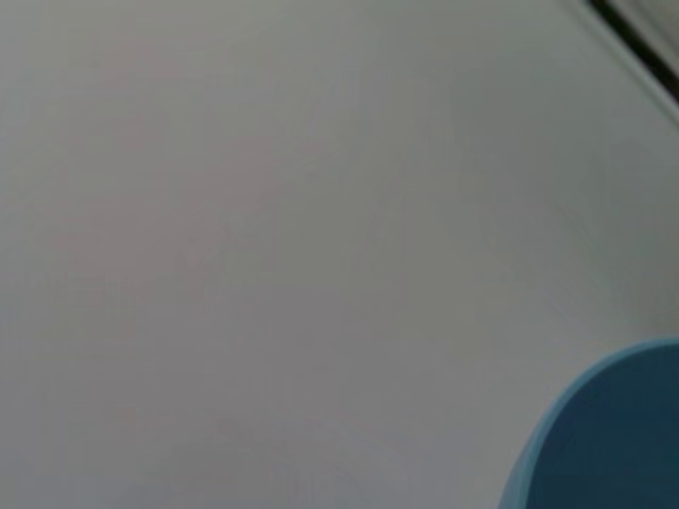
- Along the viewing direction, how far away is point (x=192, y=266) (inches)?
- 18.2 inches.
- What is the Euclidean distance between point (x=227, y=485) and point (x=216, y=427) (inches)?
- 1.4 inches.
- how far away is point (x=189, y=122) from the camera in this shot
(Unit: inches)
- 20.8 inches.
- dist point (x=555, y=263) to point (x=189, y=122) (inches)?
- 16.1 inches.
